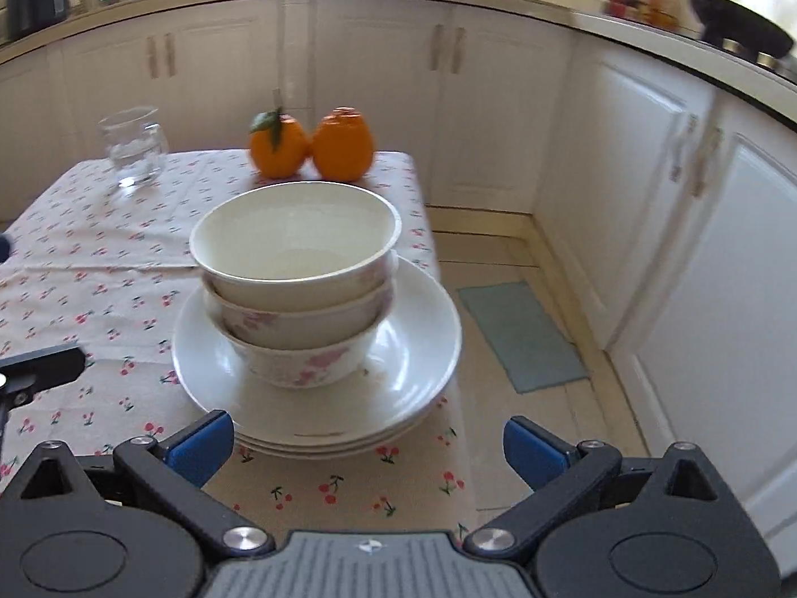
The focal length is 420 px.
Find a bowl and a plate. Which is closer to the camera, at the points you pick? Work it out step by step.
Bowl: pixel (316, 328), depth ≈ 19.5 cm
Plate: pixel (407, 369), depth ≈ 26.2 cm
Depths: 19.5 < 26.2
Answer: bowl
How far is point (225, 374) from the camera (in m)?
0.26
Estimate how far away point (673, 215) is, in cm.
64.1
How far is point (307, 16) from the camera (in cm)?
91.6
